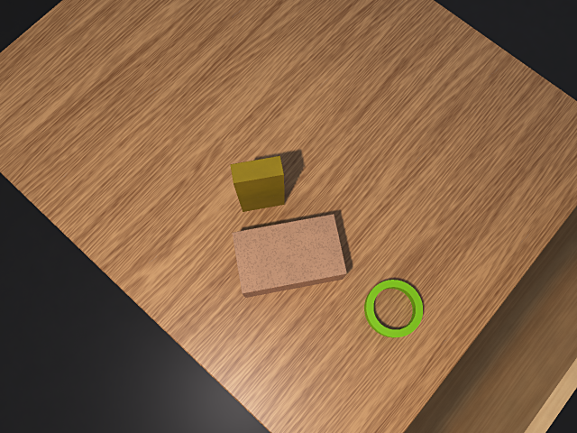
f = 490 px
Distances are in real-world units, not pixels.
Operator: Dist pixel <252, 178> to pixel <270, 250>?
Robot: Approximately 14.2 centimeters
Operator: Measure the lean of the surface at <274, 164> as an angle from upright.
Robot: Approximately 90 degrees
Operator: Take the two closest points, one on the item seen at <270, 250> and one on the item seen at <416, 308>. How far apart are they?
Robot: Approximately 5.4 centimeters
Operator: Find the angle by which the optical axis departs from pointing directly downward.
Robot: Approximately 15 degrees
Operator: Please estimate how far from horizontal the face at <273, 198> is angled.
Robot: Approximately 90 degrees
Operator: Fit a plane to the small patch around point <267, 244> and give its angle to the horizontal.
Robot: Approximately 0 degrees
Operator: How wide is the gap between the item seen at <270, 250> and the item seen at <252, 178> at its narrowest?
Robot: Approximately 5.4 centimeters
